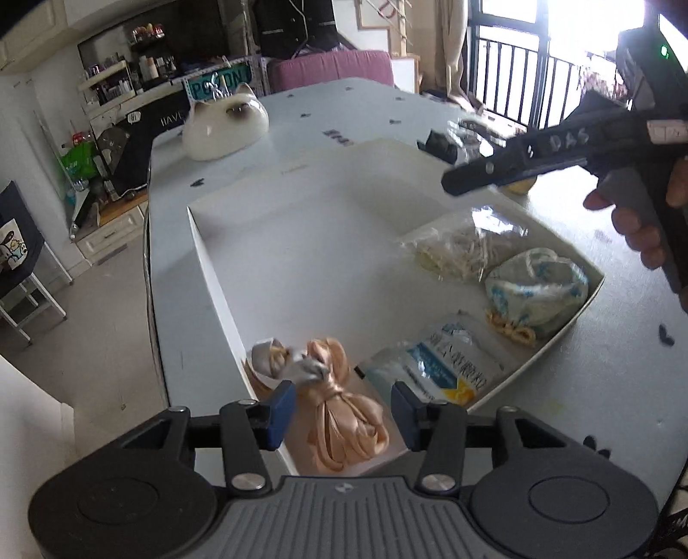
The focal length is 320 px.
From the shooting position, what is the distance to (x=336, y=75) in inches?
57.12

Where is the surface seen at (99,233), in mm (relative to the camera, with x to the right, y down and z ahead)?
(-1482, -493, 1490)

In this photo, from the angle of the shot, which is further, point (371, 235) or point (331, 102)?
point (331, 102)

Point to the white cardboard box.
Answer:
(215, 275)

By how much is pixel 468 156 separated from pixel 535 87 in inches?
95.30

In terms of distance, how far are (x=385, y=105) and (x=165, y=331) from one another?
26.70 inches

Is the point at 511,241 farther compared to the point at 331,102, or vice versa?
the point at 331,102

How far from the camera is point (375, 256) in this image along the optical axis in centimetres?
29.6

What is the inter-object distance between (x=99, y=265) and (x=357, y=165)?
6.454 ft

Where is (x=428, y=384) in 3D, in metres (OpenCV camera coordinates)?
(0.056, 0.045, 0.200)

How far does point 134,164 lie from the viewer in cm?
144.7

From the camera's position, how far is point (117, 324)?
1271mm

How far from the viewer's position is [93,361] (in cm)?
114.7

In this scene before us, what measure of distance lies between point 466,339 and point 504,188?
275 mm

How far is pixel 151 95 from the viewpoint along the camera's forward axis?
3.990ft

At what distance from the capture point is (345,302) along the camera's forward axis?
264mm

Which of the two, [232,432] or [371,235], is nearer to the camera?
[232,432]

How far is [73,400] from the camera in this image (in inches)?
40.24
